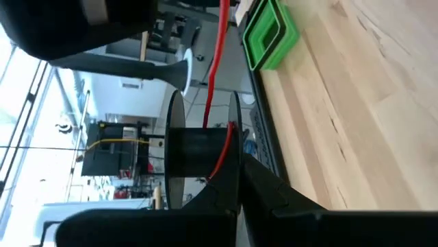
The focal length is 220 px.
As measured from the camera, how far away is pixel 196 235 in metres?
0.035

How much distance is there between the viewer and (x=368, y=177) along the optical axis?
0.883ft

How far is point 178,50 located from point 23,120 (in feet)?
7.306

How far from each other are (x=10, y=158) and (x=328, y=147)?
12.082 ft

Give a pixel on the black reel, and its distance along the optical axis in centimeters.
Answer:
(198,152), 11.9 centimeters

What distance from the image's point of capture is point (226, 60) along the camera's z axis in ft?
8.641

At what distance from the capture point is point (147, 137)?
8.683 feet

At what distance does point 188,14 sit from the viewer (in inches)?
93.96

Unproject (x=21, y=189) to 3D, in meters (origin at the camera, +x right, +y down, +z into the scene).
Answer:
(-2.656, 0.848, 2.915)

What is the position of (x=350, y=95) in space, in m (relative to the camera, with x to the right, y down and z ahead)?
(0.176, -0.041, 0.299)

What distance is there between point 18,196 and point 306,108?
3.876 metres

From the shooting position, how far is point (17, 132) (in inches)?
109.80

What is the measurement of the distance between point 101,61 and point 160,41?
2.041 m

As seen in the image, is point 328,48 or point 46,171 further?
point 46,171

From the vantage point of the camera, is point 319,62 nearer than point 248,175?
No

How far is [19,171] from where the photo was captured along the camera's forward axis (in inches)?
116.14

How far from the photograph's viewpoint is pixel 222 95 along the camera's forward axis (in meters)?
2.678

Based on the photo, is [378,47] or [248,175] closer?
[248,175]
